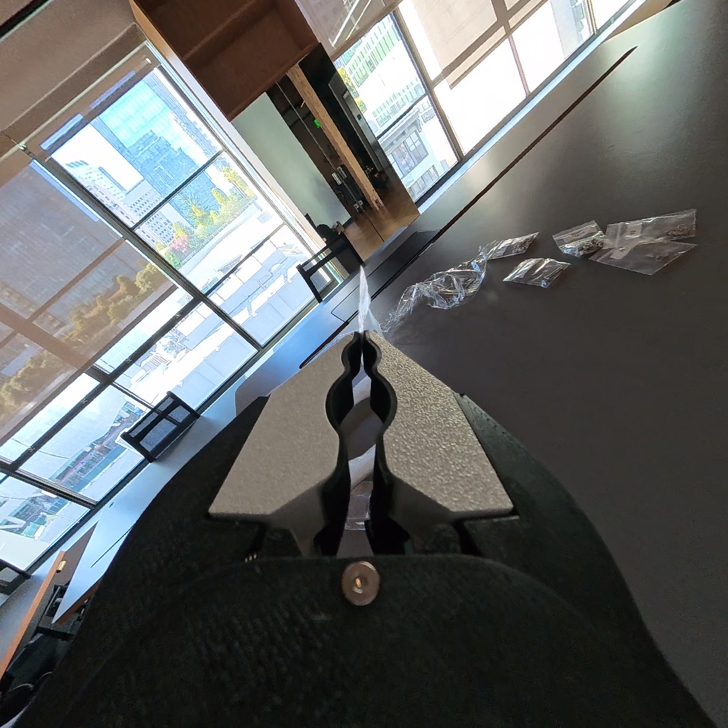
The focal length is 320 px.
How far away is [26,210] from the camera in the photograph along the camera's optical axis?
256.9 cm

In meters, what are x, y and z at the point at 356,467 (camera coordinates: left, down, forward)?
(0.007, 0.098, 0.303)

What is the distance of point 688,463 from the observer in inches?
6.73

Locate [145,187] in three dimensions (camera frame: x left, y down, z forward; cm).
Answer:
(194.5, -156.6, 282.9)

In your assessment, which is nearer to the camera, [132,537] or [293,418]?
[132,537]

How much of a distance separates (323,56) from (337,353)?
3.392 metres

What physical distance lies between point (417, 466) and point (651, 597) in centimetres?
16.6

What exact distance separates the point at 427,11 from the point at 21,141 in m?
3.733

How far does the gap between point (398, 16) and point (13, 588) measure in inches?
218.31

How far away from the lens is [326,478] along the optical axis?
71mm

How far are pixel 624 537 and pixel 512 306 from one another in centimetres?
23.0

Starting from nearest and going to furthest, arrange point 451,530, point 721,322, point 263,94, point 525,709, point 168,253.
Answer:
1. point 525,709
2. point 451,530
3. point 721,322
4. point 263,94
5. point 168,253

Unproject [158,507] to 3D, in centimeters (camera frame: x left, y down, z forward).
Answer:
(4.2, 3.0, 6.6)

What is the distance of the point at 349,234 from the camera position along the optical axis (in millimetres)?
3043

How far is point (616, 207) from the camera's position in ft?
1.120

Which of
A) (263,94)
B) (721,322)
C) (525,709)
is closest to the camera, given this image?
(525,709)

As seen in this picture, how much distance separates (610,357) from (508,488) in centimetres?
22.7

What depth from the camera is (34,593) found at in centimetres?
180.1

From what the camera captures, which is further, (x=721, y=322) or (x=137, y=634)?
(x=721, y=322)

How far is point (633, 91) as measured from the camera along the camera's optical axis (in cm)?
49.8

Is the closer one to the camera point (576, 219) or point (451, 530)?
point (451, 530)

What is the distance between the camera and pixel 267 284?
138.06 inches

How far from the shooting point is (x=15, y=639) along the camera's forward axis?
1.552 metres
